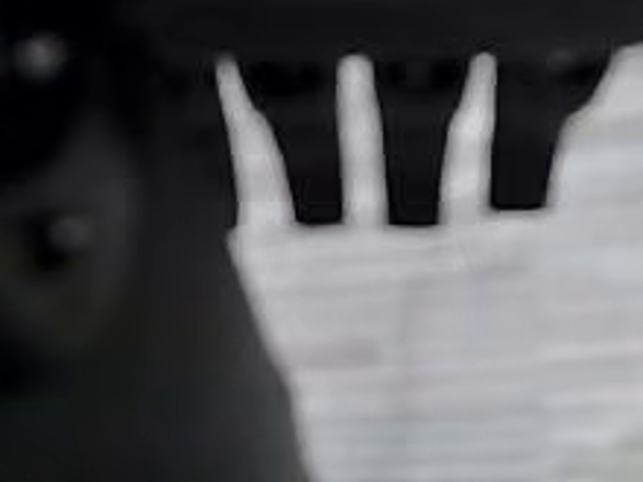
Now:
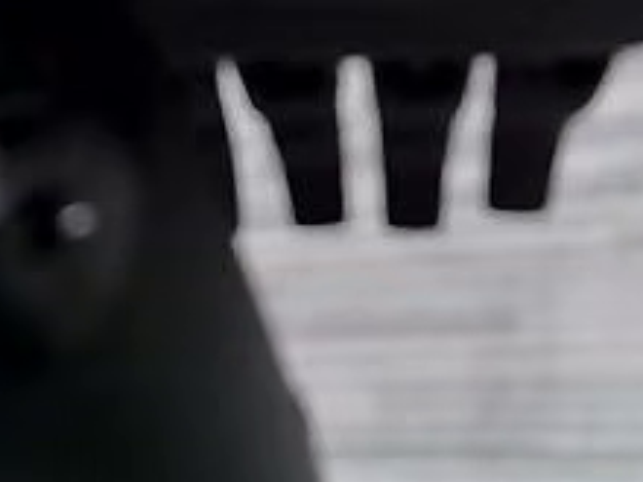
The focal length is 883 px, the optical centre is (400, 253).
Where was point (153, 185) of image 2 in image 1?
on the gripper
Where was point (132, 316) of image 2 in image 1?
on the gripper
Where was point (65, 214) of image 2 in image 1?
on the gripper
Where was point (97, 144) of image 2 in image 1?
on the gripper
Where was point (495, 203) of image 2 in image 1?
on the gripper
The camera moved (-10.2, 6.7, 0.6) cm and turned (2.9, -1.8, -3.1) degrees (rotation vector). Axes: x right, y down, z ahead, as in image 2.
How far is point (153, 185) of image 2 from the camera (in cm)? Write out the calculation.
Same point in image 1: it moves with the camera, so can't triangulate
Estimated depth: about 7.6 cm
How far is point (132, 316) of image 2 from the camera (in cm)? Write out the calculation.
Same point in image 1: it moves with the camera, so can't triangulate
Estimated depth: about 7.3 cm
